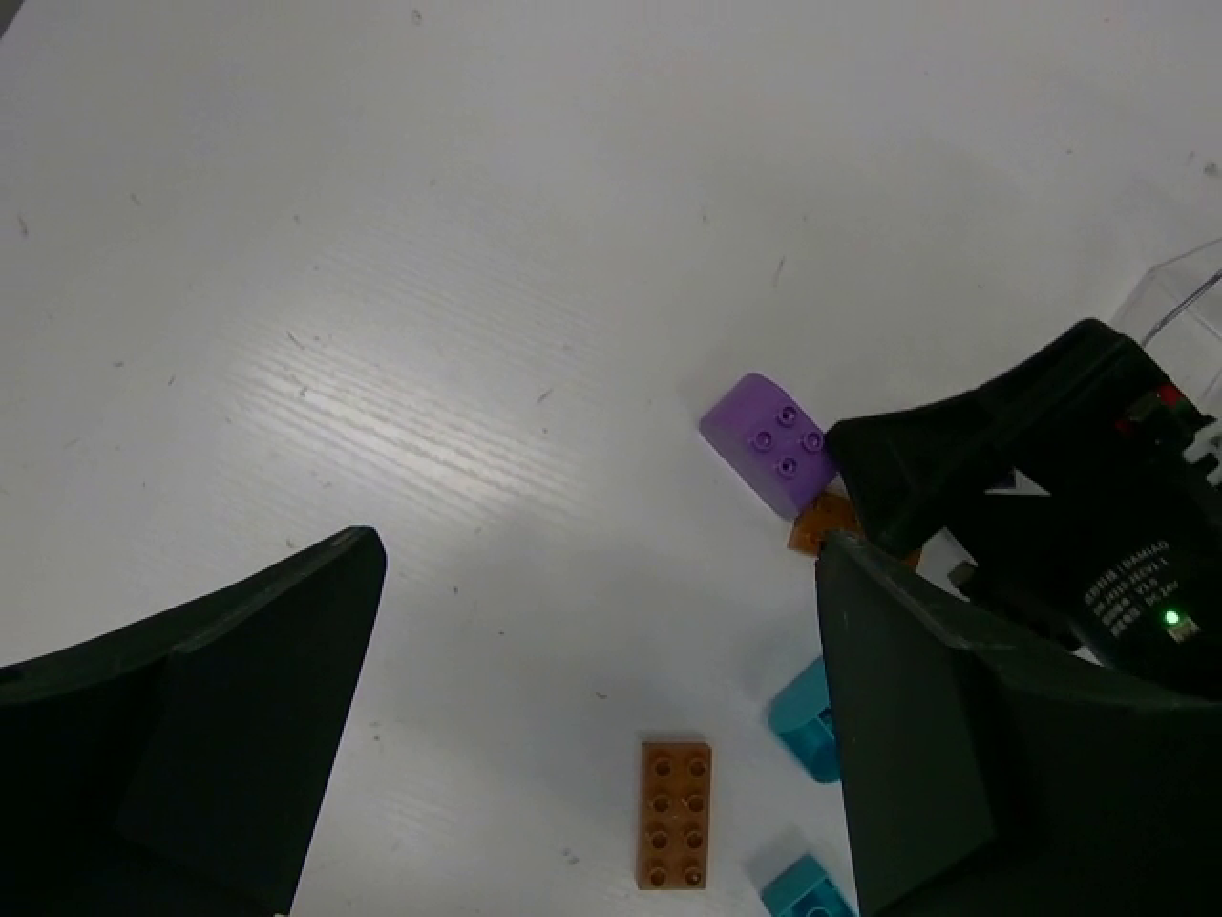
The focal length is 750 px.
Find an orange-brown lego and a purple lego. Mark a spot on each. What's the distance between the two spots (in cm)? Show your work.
Orange-brown lego: pixel (676, 768), depth ≈ 34.0 cm
Purple lego: pixel (757, 428), depth ≈ 32.6 cm
Gap across the image ≈ 15.7 cm
Depth gap = 34.0 - 32.6 = 1.4 cm
Straight-line distance = √(gap across the image² + depth gap²) = √(15.7² + 1.4²) = 15.8 cm
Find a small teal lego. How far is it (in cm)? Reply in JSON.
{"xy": [799, 717], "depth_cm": 32.6}
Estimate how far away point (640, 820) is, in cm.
34.1
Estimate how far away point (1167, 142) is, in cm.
40.8
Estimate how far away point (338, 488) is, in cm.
33.7
